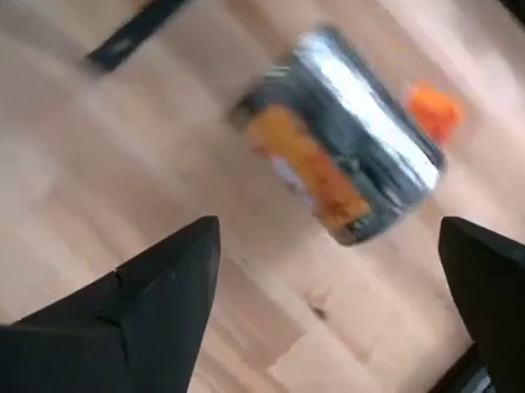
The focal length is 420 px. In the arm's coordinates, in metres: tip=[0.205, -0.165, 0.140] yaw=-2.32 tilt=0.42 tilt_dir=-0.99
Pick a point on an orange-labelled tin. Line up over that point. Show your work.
Orange-labelled tin: at (338, 173)
Where the gripper would land: (290, 201)
Gap right in the picture ≈ 0.015 m
Gap up in the picture ≈ 0.016 m
Picture right, in the arm's axes = (cos(yaw), sin(yaw)) = (cos(-2.32), sin(-2.32)) = (-0.681, -0.732)
Picture up, in the arm's axes = (-sin(yaw), cos(yaw)) = (0.732, -0.681)
Move = gap right × picture right + gap up × picture up = 0.015 × (-0.681, -0.732) + 0.016 × (0.732, -0.681) = (0.001, -0.022) m
New position = tip + move = (0.205, -0.165) + (0.001, -0.022) = (0.206, -0.187) m
Distance to move = √(0.001² + (-0.022)²) = 0.022 m
Lined up already (within 0.02 m)? 0.022 ≥ 0.02, so no
